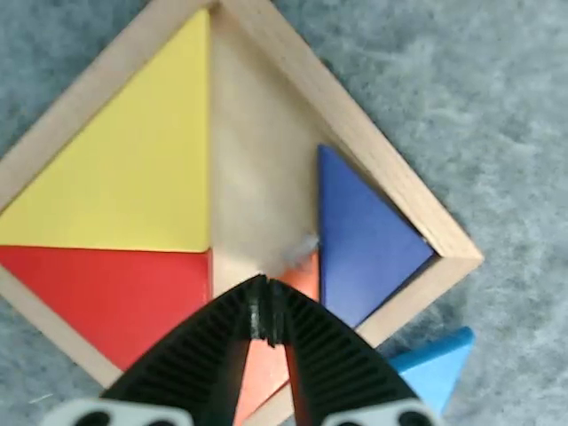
- Let me know the depth of the tray at [372, 160].
- Depth: 4.7 in.
- How far back from the lens is the blue triangle at [363, 239]?
- The camera is 4.8 in from the blue triangle at [363, 239].
- I'm checking: the spot at pixel [438, 244] further than 3 in from the camera?
- yes
- Less than 8 in between the lens and the spot at pixel [538, 284]?
- yes
